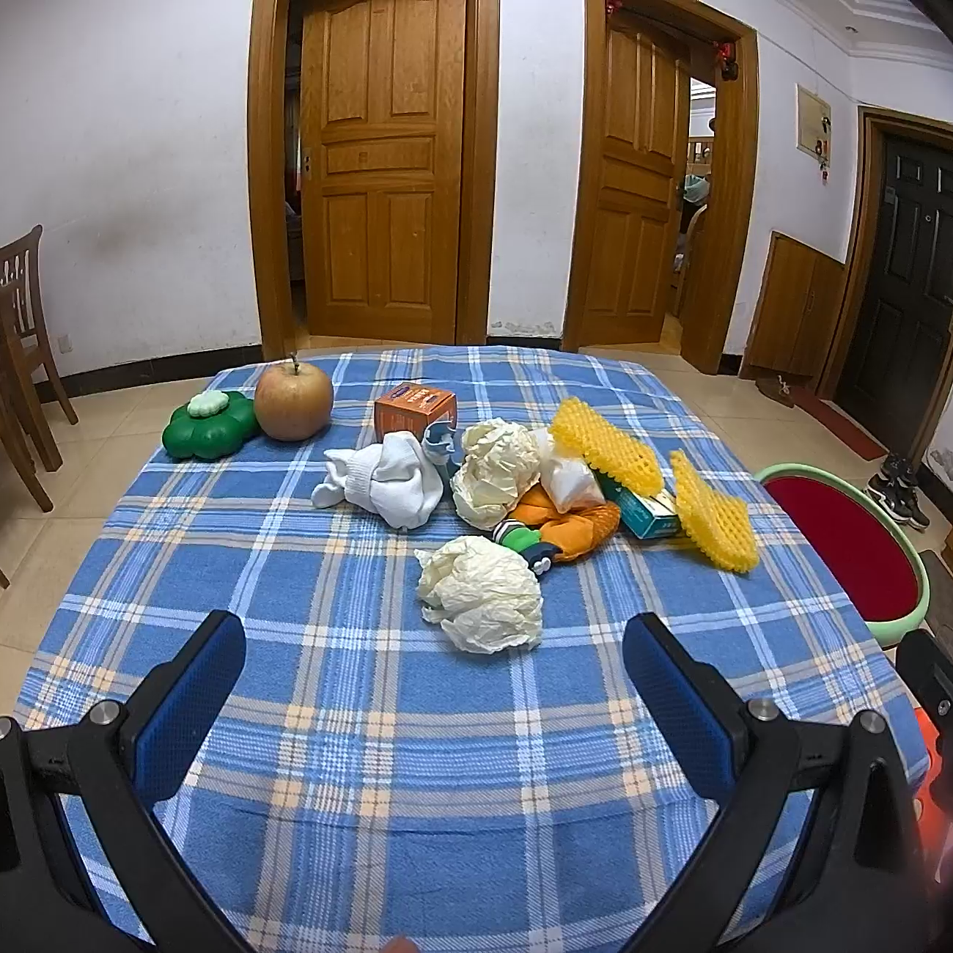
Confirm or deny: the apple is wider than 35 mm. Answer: yep
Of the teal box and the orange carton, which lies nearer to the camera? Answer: the teal box
